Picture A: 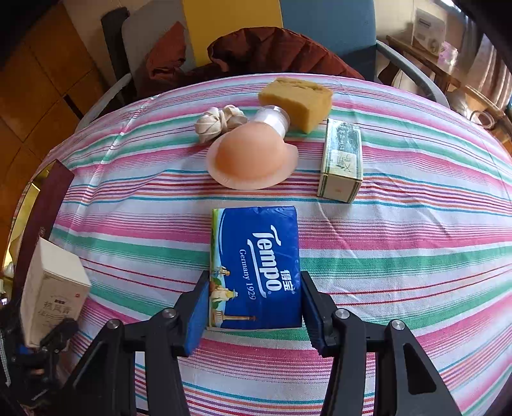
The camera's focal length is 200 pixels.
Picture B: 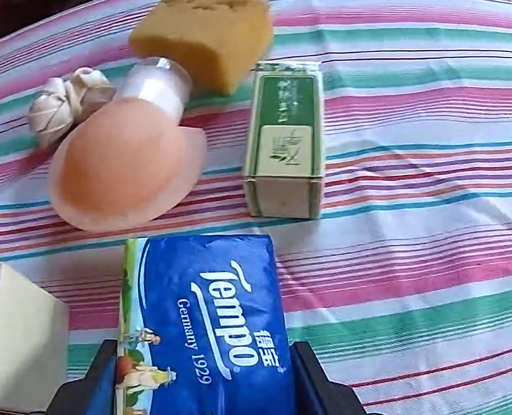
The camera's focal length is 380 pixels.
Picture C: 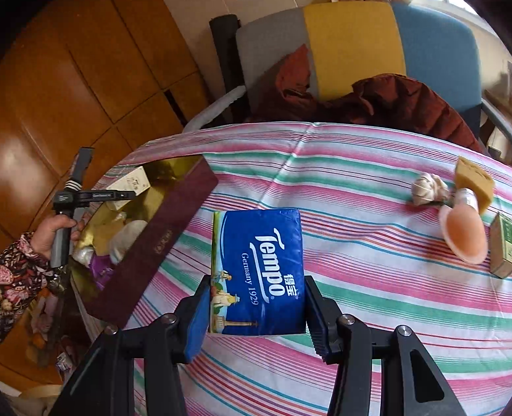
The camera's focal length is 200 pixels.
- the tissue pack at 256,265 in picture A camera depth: 10.5 cm
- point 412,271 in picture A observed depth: 11.2 cm
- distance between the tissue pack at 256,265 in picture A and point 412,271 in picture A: 12.1 cm
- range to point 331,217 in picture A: 14.3 cm
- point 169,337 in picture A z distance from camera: 6.3 cm
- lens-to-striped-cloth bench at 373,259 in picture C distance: 16.0 cm
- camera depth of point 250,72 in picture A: 37.7 cm
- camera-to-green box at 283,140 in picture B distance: 14.8 cm
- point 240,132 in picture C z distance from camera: 43.2 cm
